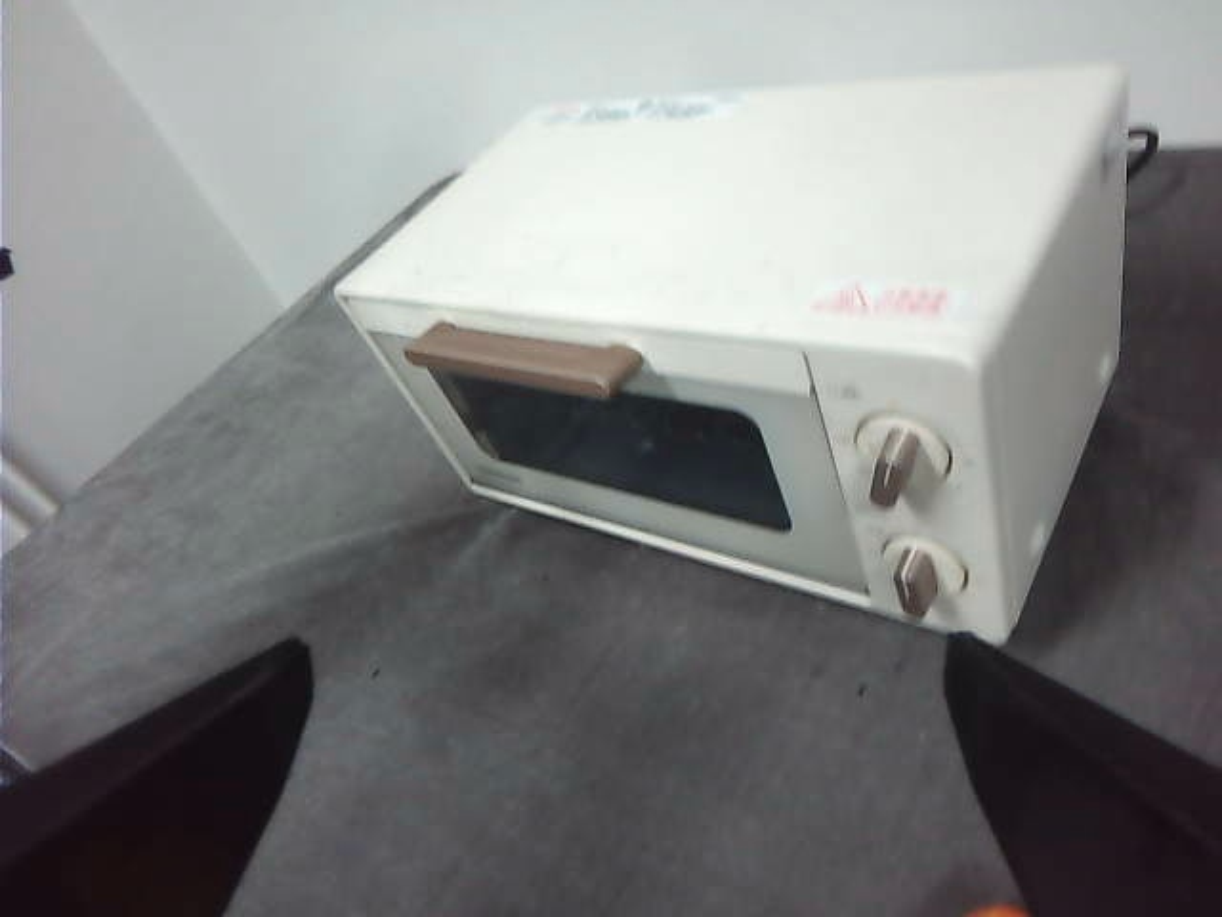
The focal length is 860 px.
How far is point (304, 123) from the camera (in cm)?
115.1
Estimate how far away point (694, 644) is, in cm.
48.5
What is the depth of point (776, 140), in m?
0.434
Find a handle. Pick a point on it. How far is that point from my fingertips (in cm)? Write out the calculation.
Where the fingertips would meet: pixel (633, 662), depth ≈ 12.3 cm
Handle: pixel (562, 367), depth ≈ 38.0 cm
Forward = object depth - fingertip depth = 38.0 - 12.3 = 25.7 cm
Right of the fingertips ≈ -2.9 cm
Down from the fingertips ≈ -6.9 cm
Distance = √(forward² + right² + down²) = √(25.7² + (-2.9)² + (-6.9)²) = 26.8 cm
